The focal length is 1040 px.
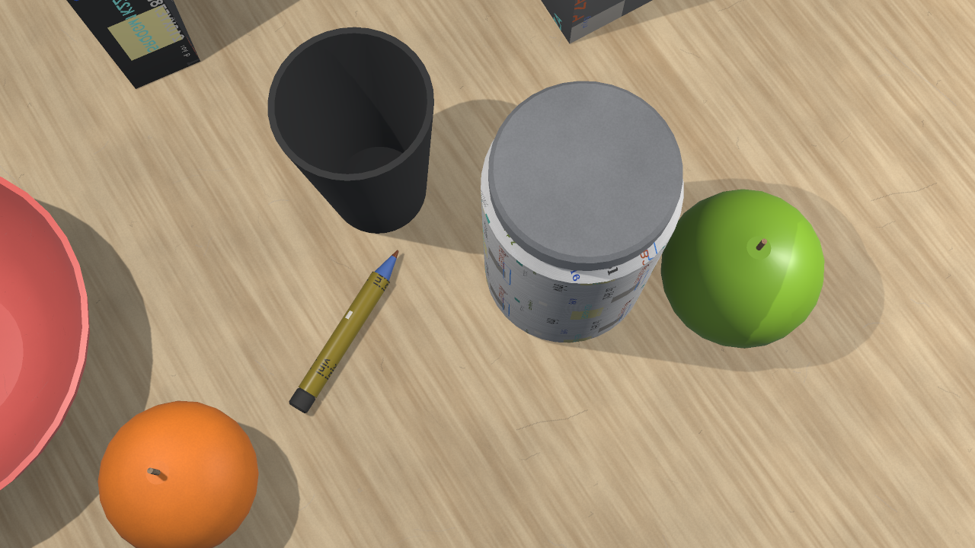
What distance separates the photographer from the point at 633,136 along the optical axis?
16.07 inches

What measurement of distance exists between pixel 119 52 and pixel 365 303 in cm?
18.2

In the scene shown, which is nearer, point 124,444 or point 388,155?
point 124,444

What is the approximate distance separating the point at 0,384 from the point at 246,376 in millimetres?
124

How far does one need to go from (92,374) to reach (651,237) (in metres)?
0.30

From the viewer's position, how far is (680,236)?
492 millimetres

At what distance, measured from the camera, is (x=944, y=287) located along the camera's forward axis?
539mm

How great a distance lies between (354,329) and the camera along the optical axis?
527 millimetres

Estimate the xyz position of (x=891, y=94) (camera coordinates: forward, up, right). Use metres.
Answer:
(0.568, 0.098, 0.221)

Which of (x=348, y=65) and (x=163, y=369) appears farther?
(x=163, y=369)

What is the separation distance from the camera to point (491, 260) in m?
0.47

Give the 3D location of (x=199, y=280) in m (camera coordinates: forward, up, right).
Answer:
(0.544, -0.003, -0.151)

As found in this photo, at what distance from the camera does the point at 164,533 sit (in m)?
0.46

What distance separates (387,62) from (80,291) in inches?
7.08

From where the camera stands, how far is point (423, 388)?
0.53m

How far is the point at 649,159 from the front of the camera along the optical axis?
0.41m
